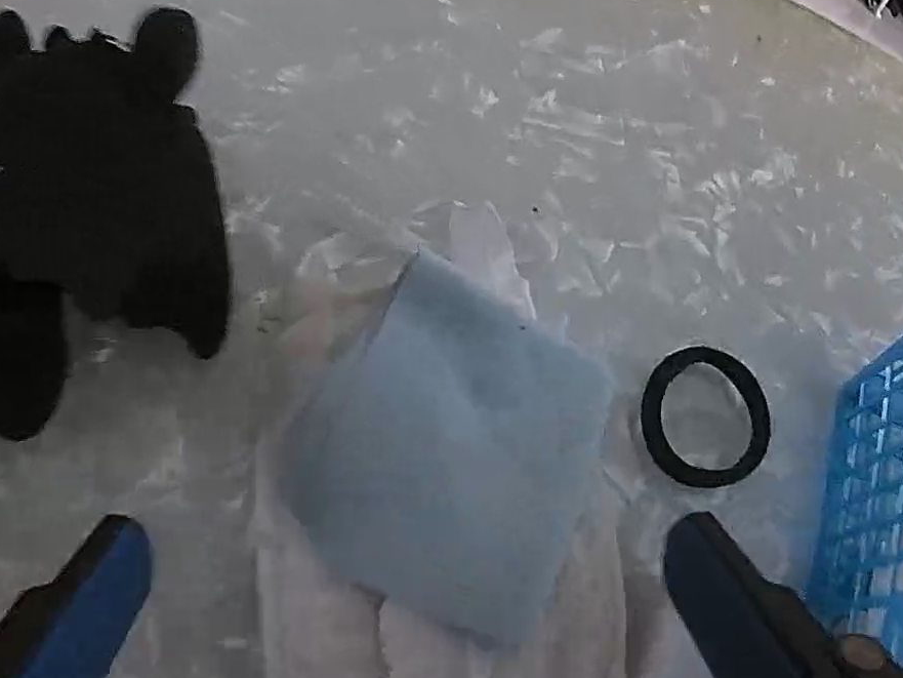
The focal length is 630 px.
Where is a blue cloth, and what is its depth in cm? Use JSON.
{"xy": [442, 456], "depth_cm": 15.7}
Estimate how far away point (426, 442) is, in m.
0.16
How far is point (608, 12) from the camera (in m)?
0.24
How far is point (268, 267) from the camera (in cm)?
18.0
